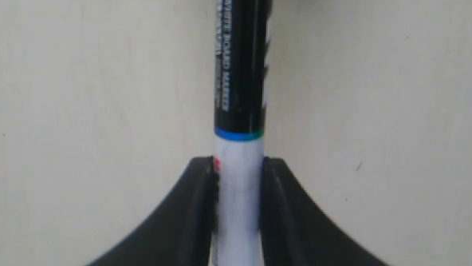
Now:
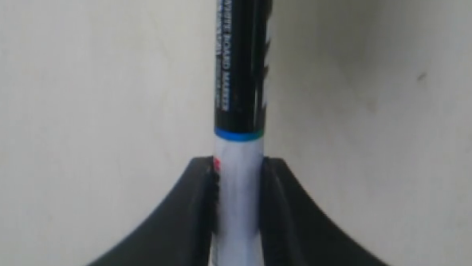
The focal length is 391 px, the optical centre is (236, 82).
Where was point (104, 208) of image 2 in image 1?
out of view
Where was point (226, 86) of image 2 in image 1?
moved
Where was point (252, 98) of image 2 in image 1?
moved
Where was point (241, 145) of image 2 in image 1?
moved
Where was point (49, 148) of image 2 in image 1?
out of view
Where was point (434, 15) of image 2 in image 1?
out of view
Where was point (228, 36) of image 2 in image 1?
moved
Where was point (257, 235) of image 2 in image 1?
moved
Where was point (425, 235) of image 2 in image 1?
out of view
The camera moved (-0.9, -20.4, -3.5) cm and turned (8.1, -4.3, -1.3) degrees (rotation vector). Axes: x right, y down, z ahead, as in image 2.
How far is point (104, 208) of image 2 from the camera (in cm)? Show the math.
Same point in image 1: out of view, so can't triangulate
Depth by eye ≈ 16.7 cm
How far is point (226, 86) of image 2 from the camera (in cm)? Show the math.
Same point in image 1: it moved, so can't triangulate
Depth by eye ≈ 9.5 cm
